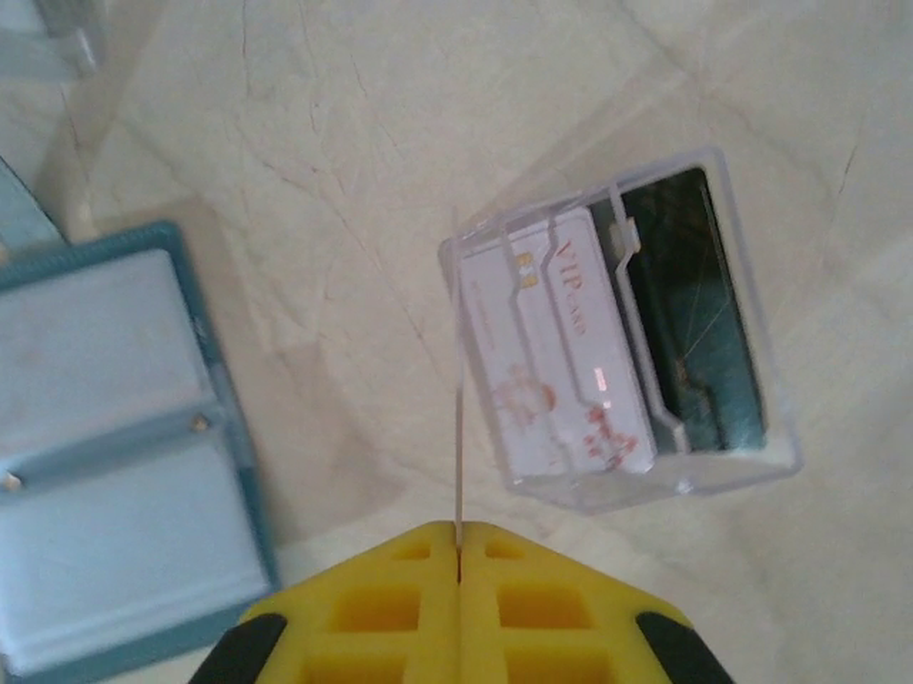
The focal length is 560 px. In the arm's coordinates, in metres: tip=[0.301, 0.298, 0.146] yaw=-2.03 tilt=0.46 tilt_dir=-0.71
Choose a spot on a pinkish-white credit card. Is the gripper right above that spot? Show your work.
Pinkish-white credit card: at (564, 355)
Going straight down, the gripper lands at: (417, 428)
Gap right in the image: about 0.049 m
Gap up in the image: about 0.030 m
Image right, in the arm's axes = (cos(yaw), sin(yaw)) = (cos(-2.03), sin(-2.03)) = (-0.443, -0.896)
Image up, in the arm's axes = (-sin(yaw), cos(yaw)) = (0.896, -0.443)
Move = gap right * image right + gap up * image up = 0.049 * (-0.443, -0.896) + 0.030 * (0.896, -0.443) = (0.005, -0.057) m
Target = tip + move = (0.301, 0.298) + (0.005, -0.057) = (0.306, 0.241) m
Length of the move = sqrt(0.005^2 + (-0.057)^2) = 0.057 m
Lined up (within 0.02 m)? 0.057 >= 0.02, so no
